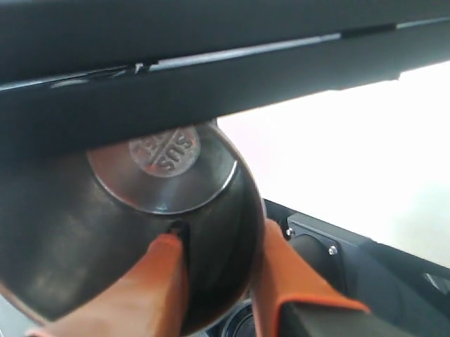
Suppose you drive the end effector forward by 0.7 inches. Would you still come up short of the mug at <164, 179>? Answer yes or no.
Yes

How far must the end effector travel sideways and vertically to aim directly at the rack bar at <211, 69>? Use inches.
Left by 0.1 inches, up by 2.5 inches

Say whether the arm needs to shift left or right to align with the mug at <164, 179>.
Left

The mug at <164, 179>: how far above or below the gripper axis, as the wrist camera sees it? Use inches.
Up by 0.3 inches

